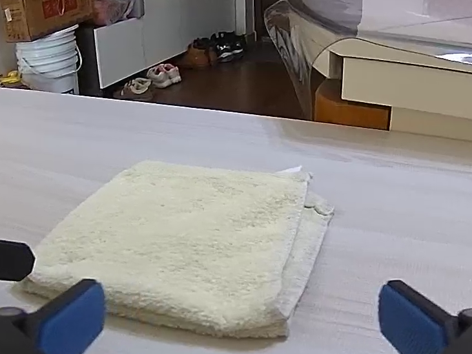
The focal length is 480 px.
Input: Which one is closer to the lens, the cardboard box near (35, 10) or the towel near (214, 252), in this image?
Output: The towel is closer.
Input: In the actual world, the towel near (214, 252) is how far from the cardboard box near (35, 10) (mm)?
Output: Looks like 2009 mm.
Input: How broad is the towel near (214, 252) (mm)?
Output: Just about 149 mm.
